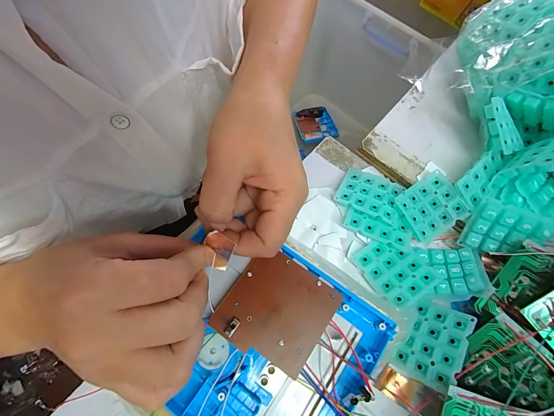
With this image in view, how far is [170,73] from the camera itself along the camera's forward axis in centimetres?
19.5

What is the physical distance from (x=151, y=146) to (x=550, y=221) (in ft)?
1.066

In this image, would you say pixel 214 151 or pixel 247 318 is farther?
pixel 247 318

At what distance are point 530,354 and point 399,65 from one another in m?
0.812

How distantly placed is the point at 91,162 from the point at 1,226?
2.79 inches

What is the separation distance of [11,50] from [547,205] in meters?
0.385

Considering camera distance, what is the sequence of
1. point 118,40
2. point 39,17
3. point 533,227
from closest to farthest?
point 39,17 → point 118,40 → point 533,227

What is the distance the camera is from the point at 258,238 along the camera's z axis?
193 mm

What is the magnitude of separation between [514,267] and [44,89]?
13.77 inches

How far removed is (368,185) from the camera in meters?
0.284

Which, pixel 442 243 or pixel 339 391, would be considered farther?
pixel 442 243

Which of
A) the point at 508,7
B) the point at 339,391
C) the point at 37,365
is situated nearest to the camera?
the point at 339,391

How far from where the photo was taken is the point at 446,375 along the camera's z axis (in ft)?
0.690

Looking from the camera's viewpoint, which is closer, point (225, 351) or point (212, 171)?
point (212, 171)

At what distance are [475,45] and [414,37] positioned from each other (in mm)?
588

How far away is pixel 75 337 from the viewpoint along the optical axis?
137 mm

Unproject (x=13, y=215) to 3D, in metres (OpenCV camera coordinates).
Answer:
(-0.169, 0.005, 0.188)

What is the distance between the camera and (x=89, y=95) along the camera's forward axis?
172 mm

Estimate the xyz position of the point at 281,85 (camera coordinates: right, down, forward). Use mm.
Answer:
(3, -84, 201)

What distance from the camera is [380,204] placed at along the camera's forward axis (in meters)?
0.271

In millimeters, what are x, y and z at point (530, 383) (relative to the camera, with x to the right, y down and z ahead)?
(178, 123, 206)

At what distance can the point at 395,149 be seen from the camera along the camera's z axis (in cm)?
30.2

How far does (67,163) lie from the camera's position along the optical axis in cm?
18.1
